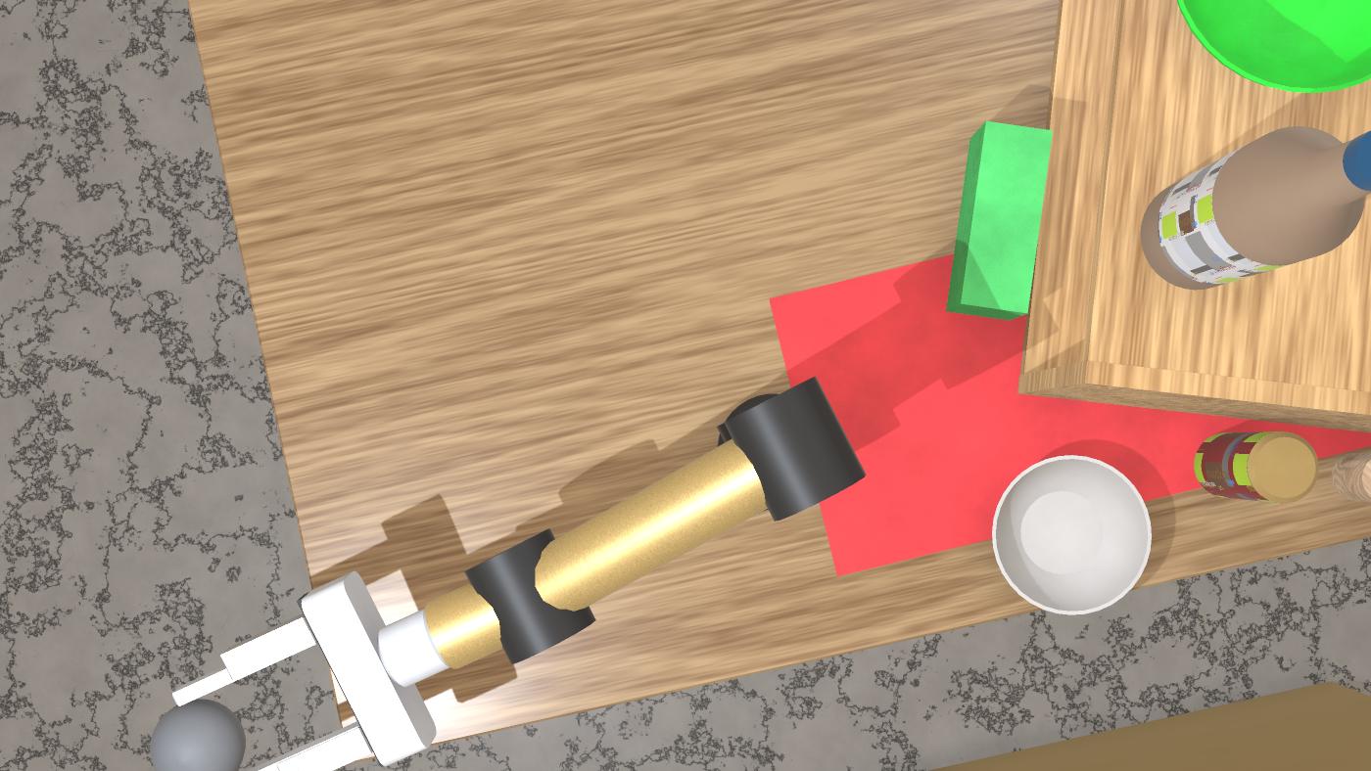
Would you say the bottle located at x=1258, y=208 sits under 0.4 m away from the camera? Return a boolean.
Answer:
False
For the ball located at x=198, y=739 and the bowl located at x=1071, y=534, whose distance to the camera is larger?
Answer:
I'd go with the bowl.
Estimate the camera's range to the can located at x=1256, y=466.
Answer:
Depth: 1.187 m.
